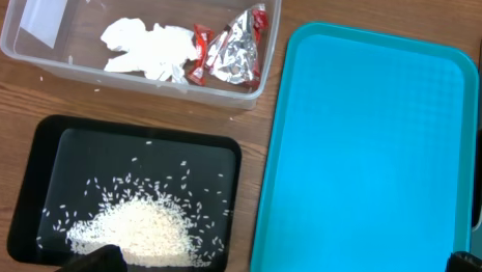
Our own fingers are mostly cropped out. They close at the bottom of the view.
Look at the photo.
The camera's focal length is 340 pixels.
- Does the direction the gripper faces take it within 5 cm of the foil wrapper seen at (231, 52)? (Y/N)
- N
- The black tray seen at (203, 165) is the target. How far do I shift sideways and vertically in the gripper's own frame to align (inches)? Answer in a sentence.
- Aligning the claw with the black tray seen at (203, 165) in the gripper's own frame takes 4.6 in left and 6.6 in down.
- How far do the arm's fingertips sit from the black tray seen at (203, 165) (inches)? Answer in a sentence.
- Measured at the fingertips, my distance to the black tray seen at (203, 165) is 15.9 in.
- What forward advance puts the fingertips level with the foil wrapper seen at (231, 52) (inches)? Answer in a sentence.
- Along the tool axis, the foil wrapper seen at (231, 52) sits beyond the tool tip by 16.7 in.
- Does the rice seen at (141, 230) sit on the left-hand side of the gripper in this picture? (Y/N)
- Y
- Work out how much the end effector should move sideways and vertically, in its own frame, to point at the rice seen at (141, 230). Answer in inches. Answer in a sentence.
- Aligning the claw with the rice seen at (141, 230) in the tool frame takes 7.8 in left and 9.3 in down.
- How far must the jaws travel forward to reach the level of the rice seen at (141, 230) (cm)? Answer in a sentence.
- The along-axis distance from the fingertips to the rice seen at (141, 230) works out to 28.9 cm.
